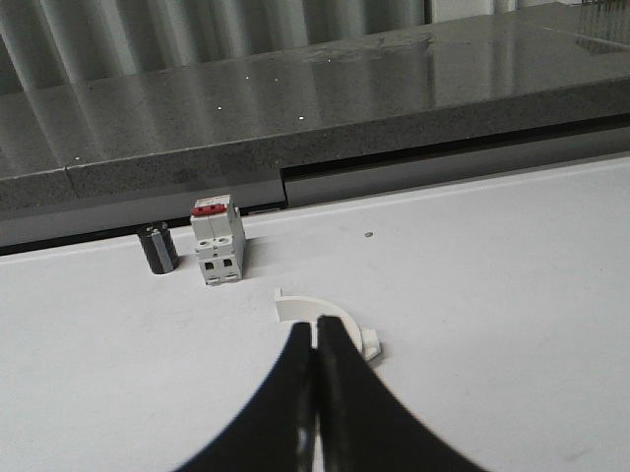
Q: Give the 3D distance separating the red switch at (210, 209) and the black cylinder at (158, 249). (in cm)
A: 7.6 centimeters
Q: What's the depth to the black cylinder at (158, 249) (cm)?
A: 48.2 centimeters
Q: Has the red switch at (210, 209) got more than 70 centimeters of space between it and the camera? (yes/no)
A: no
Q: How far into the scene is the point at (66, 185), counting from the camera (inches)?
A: 21.6 inches
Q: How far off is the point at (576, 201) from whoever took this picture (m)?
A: 0.499 meters
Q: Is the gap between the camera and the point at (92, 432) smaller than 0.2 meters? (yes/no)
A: no
